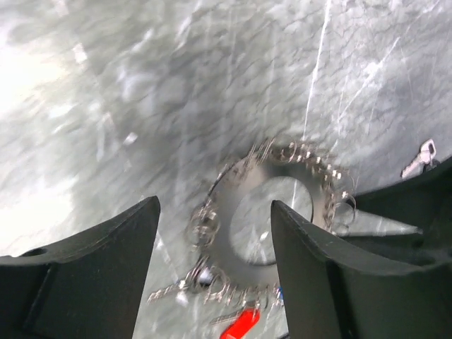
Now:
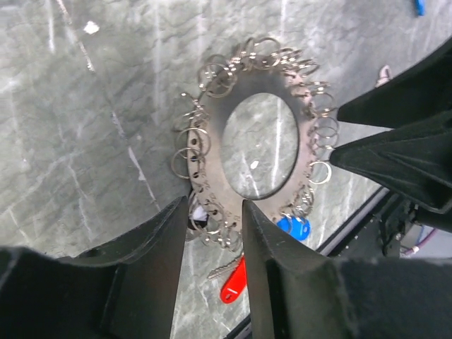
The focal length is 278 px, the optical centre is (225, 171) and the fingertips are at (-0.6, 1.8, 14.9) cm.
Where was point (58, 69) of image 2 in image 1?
[104, 168]
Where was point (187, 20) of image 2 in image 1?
[211, 122]
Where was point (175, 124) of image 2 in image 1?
[193, 205]
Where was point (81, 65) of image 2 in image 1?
[121, 164]
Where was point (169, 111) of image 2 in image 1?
[188, 195]
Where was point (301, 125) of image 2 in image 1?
[316, 202]
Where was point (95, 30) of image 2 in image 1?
[135, 138]
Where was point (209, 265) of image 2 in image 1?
[212, 313]
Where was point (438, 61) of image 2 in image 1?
out of view
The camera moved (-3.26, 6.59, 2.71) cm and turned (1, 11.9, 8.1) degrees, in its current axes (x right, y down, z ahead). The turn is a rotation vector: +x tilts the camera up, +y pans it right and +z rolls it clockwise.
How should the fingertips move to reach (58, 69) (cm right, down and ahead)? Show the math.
Match in image 1: (104, 168)
Lens distortion: small
Without the rotation = (104, 168) rotated by (-1, -11.9, -8.1) degrees = (29, 196)
Parallax in y = 196 - 69 = 127 px
Pixels from centre = 196 - 171 = 25 px
Depth = (focal length · move down - pixels from centre · move ahead) / parallax = (278 · 6.59 - 25 · 2.71) / 127 = (1832.02 - 67.75) / 127 = 1764.27 / 127 = 13.9 cm
Right of the camera ≈ -8.5 cm
Down from the camera ≈ -5.2 cm
From the fingertips = (right, down, depth) - fingertips = (-8.5, -5.2, 13.9) - (-0.6, 1.8, 14.9) = (-7.9, -7.0, -1.0) cm
Between the fingers? no
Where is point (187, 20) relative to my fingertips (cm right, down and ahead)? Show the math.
Match in image 1: (211, 122)
Lens distortion: small
Without the rotation = (211, 122) rotated by (-1, -11.9, -8.1) degrees = (145, 132)
Parallax in y = 132 - 20 = 112 px
Pixels from centre = 132 - 171 = -39 px
Depth = (focal length · move down - pixels from centre · move ahead) / parallax = (278 · 6.59 - (-39) · 2.71) / 112 = (1832.02 - (-105.69)) / 112 = 1937.71 / 112 = 17.3 cm
Right of the camera = (x - centre x) · depth / focal length = (187 - 225) · 17.3 / 278 = -2.4 cm
Down from the camera = (y - centre y) · depth / focal length = (20 - 171) · 17.3 / 278 = -9.4 cm
From the fingertips = (right, down, depth) - fingertips = (-2.4, -9.4, 17.3) - (-0.6, 1.8, 14.9) = (-1.8, -11.2, 2.4) cm
Between the fingers? no
